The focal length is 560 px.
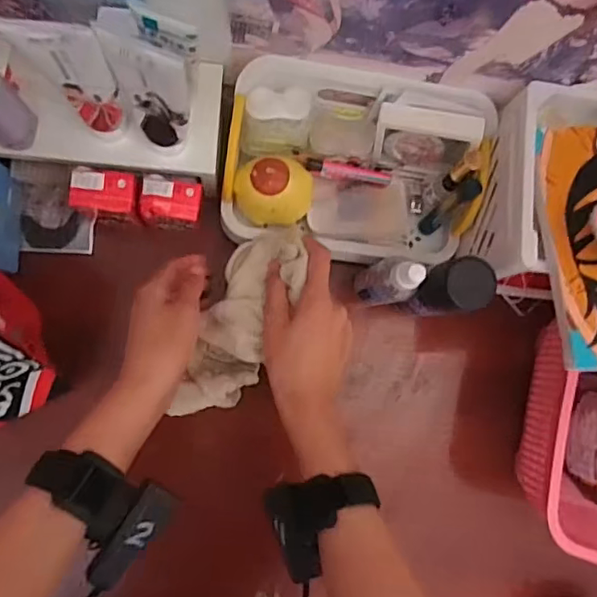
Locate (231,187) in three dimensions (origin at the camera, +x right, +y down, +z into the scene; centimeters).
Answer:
(-5.9, -9.8, 49.8)

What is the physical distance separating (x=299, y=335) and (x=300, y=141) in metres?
0.18

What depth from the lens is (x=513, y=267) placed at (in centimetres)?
45.1

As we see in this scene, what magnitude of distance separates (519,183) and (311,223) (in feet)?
0.60

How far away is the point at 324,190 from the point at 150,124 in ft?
0.56

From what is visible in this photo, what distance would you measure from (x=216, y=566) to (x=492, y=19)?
0.56 meters

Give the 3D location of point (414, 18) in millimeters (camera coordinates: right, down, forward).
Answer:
(78, -187, 376)

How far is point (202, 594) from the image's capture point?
0.58 m

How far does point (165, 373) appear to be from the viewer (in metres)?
0.39

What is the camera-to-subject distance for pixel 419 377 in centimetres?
57.6

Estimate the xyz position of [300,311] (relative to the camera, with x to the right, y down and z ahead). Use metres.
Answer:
(0.002, 0.010, 0.445)

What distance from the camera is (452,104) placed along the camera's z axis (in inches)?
18.74

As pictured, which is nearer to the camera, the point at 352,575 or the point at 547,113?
the point at 352,575

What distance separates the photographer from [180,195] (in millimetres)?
464

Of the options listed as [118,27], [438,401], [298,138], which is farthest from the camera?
[438,401]

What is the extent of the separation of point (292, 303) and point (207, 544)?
12.02 inches

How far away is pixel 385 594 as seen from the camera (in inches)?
14.25

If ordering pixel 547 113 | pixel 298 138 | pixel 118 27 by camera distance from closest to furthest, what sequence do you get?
pixel 118 27
pixel 547 113
pixel 298 138

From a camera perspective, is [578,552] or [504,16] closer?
[504,16]

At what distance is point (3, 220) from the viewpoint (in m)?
0.48

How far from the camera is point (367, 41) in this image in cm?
41.2

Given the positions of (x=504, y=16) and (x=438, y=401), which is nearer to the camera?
(x=504, y=16)

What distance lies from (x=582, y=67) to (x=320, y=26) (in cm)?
20.1
